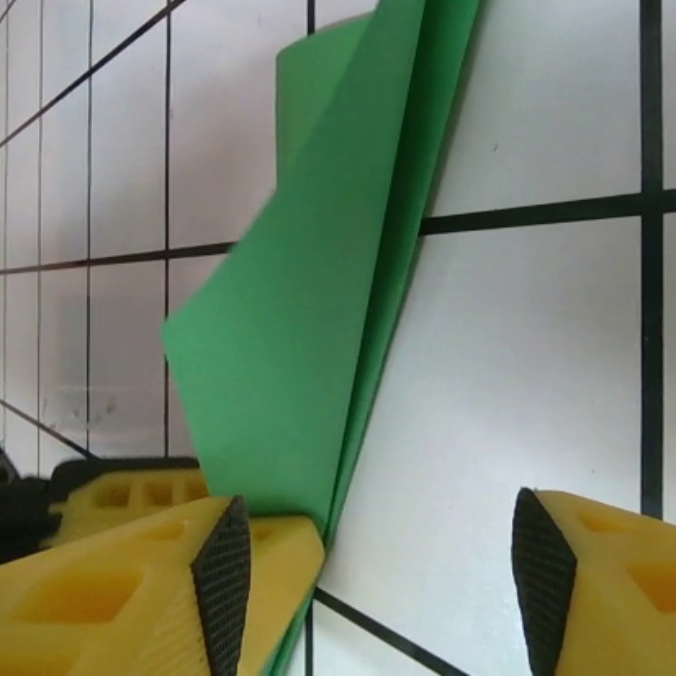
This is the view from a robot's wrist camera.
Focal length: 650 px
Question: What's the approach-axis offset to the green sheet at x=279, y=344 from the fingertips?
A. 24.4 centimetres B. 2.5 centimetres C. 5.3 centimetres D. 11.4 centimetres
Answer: C.

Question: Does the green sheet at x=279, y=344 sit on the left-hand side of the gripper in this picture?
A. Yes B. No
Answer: A.

